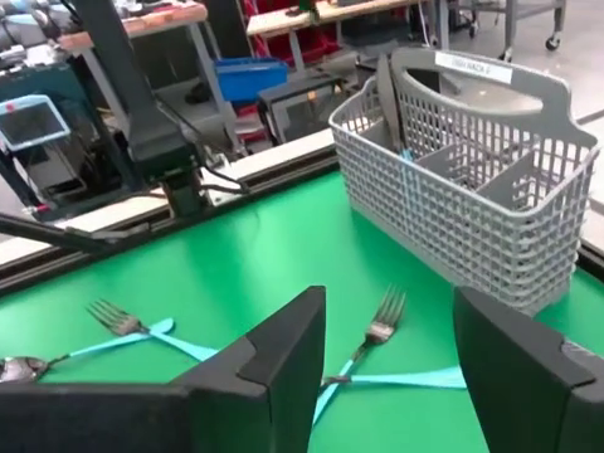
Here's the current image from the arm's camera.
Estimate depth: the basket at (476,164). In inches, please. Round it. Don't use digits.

seventeen inches

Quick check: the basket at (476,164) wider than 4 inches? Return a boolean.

true

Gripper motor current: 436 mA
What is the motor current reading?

436 mA

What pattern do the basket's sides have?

The sides have a grid of small holes.

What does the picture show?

A robot gripper is over a green surface with scattered blue-handled utensils and a grey basket.

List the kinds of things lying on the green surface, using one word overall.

Utensils

